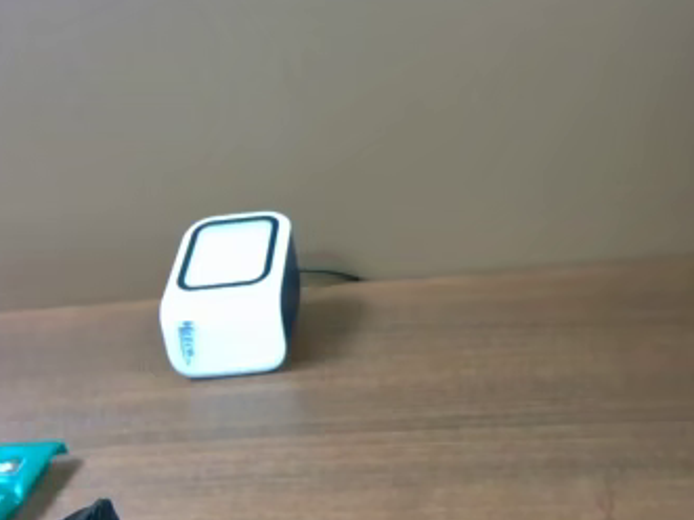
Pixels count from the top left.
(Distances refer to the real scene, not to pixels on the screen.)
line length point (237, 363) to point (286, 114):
22 cm.
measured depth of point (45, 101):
63 cm.
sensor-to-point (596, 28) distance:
53 cm.
